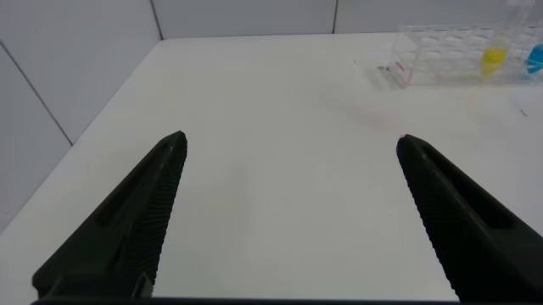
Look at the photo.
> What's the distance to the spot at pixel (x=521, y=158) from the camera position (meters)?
0.307 meters.
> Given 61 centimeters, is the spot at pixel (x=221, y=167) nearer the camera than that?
Yes.
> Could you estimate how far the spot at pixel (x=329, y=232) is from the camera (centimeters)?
25.0 centimeters.
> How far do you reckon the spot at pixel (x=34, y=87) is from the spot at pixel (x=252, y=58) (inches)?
13.2 inches.
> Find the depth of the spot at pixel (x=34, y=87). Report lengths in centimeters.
29.9 centimeters.
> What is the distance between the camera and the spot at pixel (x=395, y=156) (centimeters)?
32.5 centimeters.
